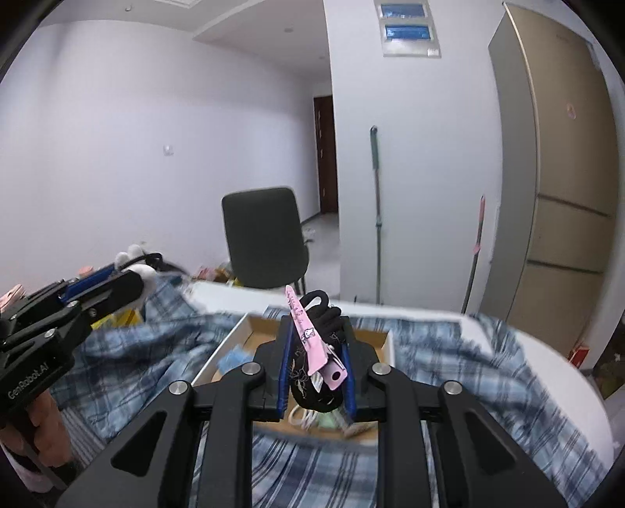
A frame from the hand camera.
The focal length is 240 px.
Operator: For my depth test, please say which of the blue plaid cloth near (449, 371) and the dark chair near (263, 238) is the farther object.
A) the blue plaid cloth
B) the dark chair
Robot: B
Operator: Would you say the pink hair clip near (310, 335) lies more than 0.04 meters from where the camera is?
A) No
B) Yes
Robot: B
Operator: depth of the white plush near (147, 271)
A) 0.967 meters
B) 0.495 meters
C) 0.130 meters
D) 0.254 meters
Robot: C
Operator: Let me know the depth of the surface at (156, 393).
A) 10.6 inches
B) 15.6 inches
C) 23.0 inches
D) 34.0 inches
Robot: A
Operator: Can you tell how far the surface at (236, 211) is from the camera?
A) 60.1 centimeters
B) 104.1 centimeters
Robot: B
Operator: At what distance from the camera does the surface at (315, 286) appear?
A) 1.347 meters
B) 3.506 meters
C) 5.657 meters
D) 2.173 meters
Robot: D
